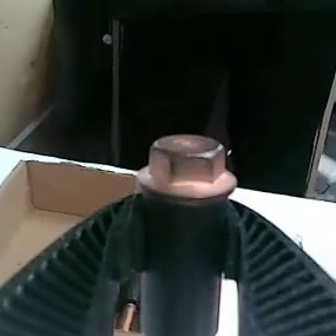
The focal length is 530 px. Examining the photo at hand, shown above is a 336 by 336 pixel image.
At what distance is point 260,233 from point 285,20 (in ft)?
2.341

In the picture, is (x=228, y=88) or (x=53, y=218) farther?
(x=228, y=88)

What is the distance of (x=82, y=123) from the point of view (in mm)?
1760

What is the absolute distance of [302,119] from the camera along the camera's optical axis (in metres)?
0.867

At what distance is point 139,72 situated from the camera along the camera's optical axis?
0.877 metres

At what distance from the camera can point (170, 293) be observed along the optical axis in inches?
5.16

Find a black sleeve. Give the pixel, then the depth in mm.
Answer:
(185, 258), 127 mm

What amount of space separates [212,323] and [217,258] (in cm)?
1.9

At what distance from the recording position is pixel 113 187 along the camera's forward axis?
0.436 m

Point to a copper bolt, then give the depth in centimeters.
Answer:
(187, 169), 12.2 centimeters

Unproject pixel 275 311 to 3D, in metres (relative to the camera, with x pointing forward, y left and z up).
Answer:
(0.093, -0.019, -0.025)

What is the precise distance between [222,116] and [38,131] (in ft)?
2.234

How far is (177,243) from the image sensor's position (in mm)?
125

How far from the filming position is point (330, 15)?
77.3 cm

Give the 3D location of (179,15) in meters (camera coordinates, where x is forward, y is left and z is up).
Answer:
(0.761, -0.017, 0.222)

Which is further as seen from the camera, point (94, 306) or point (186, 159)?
point (186, 159)

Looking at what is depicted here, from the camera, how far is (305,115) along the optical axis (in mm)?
858

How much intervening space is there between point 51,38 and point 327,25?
2.971ft

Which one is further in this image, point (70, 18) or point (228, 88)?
point (70, 18)
